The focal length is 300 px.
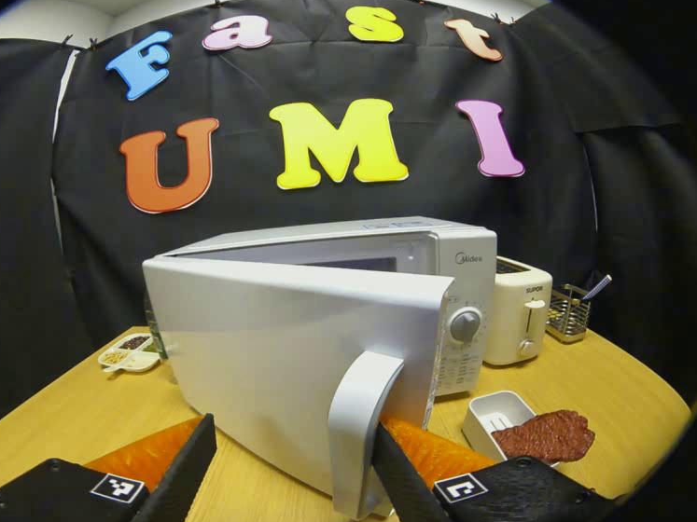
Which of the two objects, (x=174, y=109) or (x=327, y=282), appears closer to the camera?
(x=327, y=282)

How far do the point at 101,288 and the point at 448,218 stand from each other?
39.18 inches

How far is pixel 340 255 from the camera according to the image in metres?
0.288

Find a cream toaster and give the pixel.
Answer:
[519,322]

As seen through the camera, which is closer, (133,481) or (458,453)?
(133,481)

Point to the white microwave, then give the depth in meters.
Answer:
(439,267), 0.295 meters

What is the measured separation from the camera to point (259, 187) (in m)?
0.707

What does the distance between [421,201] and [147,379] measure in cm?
76.0

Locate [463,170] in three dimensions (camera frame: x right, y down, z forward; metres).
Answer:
(0.322, -0.286, 0.748)

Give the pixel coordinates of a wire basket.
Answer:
[570, 313]

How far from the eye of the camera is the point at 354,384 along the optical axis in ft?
0.389

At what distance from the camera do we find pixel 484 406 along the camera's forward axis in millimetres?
297

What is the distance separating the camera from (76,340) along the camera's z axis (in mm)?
571

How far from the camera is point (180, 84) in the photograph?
628 mm

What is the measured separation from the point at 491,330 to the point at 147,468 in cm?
44.8

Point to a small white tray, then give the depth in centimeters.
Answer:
(491, 411), 29.6 centimeters

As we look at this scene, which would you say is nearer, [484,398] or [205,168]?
[484,398]

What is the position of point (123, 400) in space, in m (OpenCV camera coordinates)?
(-0.343, 0.242, 0.315)

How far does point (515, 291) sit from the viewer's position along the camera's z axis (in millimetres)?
378

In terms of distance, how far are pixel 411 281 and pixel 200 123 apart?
80.0 centimetres

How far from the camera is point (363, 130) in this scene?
28.70 inches
